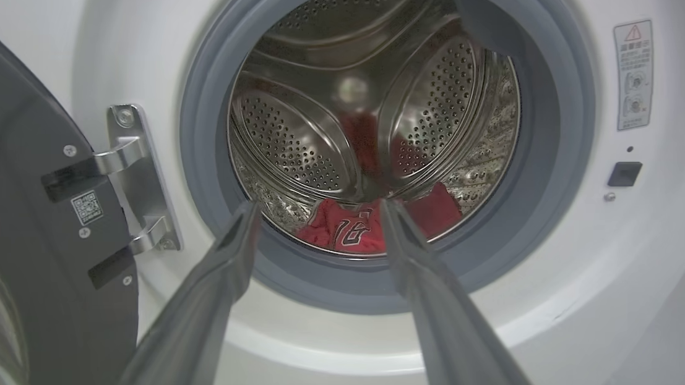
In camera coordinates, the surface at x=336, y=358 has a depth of 37.5 centimeters.
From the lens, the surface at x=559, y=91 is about 23.4 centimeters away.
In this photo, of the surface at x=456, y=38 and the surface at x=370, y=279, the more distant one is the surface at x=456, y=38.
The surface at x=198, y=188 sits 26.8 centimeters from the camera.
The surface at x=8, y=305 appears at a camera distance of 16.3 centimeters.
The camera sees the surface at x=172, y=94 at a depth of 23.0 centimeters.
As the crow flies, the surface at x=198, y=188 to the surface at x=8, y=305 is 14.4 centimeters.
